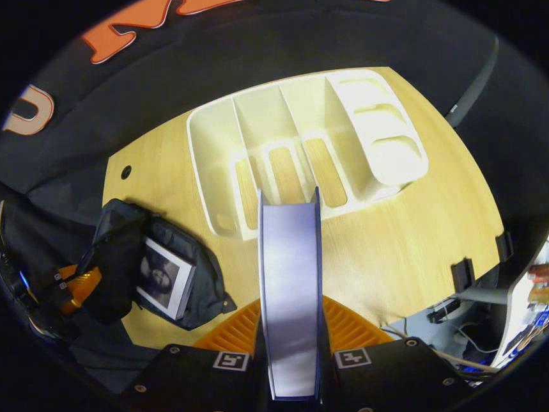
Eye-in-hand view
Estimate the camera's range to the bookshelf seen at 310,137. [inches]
Roughly 16.9 inches from the viewpoint.

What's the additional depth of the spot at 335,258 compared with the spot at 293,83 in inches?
That's about 3.5 inches.

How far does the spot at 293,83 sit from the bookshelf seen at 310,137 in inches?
roughly 6.9 inches

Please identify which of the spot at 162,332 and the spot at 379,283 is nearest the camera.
The spot at 379,283 is closest.

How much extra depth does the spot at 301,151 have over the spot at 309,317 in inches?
Around 12.6 inches, I think.

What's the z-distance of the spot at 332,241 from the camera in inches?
Depth: 14.6 inches.

